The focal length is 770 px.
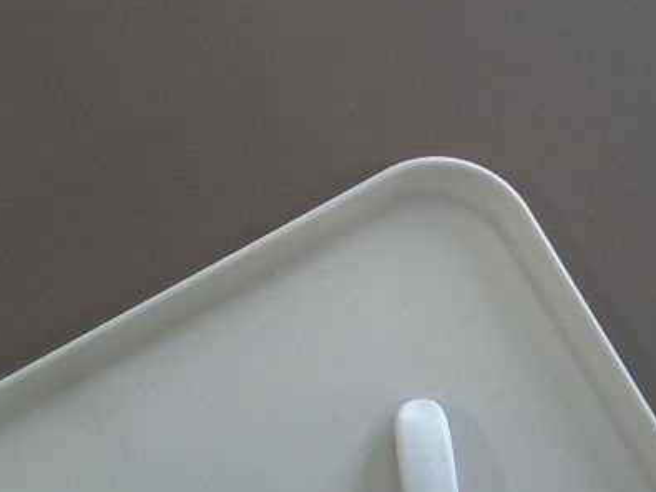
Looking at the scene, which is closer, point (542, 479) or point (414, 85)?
point (542, 479)

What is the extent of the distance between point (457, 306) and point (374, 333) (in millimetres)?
29

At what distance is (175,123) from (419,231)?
0.296 ft

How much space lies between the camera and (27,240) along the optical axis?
0.855 feet

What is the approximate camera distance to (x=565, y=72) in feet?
0.88

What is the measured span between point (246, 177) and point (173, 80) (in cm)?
4.2

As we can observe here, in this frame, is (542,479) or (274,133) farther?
(274,133)

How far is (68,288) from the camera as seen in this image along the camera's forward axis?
25.8 centimetres

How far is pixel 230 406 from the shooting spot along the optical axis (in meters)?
0.25

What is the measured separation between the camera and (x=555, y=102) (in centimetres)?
26.7

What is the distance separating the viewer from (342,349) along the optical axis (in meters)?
0.25

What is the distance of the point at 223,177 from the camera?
26.4cm

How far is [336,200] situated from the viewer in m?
0.25

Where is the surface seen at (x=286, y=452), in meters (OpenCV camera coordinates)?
(-0.013, 0.065, 0.248)

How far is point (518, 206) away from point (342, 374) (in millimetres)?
80

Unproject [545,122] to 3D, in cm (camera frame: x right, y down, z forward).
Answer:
(7.7, -4.4, 26.6)

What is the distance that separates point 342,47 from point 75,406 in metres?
0.15

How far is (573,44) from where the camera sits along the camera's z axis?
271 millimetres

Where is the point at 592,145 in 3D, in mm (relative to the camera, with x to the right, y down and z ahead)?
(93, -35, 264)

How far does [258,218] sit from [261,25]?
0.226 ft

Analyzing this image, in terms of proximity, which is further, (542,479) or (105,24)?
(105,24)
